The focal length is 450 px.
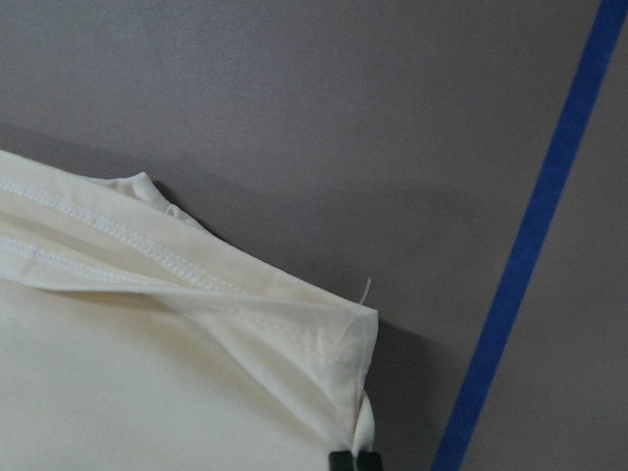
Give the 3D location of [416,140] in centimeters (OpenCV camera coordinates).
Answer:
(4.3, -4.0, 19.2)

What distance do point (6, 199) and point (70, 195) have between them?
0.04 meters

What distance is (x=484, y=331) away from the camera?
18.6 centimetres

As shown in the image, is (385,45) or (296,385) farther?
(385,45)

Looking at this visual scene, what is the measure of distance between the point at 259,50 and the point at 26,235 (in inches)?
5.50

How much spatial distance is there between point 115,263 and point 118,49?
10.9 cm

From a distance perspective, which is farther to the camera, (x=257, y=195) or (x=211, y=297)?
(x=257, y=195)

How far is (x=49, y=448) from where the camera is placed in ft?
0.68

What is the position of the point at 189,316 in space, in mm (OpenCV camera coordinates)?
(-54, 36, 196)

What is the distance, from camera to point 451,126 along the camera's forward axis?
189 millimetres

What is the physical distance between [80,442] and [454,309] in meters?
0.18

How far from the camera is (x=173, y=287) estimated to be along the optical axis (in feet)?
0.64

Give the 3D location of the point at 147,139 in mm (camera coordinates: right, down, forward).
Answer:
(-82, -46, 222)

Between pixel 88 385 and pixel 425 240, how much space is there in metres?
0.16

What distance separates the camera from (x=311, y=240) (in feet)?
0.67

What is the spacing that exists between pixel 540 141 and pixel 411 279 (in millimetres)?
75

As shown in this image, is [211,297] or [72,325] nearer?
[211,297]

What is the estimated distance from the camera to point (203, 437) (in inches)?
7.42

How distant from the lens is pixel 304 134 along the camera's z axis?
204 mm

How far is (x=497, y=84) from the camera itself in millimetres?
184

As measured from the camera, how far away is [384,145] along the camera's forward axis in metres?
0.20
